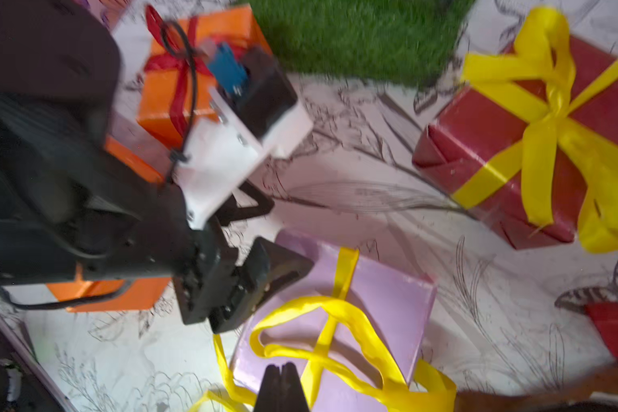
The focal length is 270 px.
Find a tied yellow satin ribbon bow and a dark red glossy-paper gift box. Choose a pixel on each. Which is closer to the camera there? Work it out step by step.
Tied yellow satin ribbon bow: pixel (579, 141), depth ~ 19.8 cm
Dark red glossy-paper gift box: pixel (475, 132), depth ~ 22.7 cm
Depths: 19.8 < 22.7
Closer: tied yellow satin ribbon bow
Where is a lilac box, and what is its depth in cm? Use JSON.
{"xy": [394, 297], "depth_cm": 21.1}
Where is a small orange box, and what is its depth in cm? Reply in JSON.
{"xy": [233, 23], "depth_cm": 31.0}
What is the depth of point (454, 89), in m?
0.317
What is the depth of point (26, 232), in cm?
11.6
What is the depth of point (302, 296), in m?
0.219
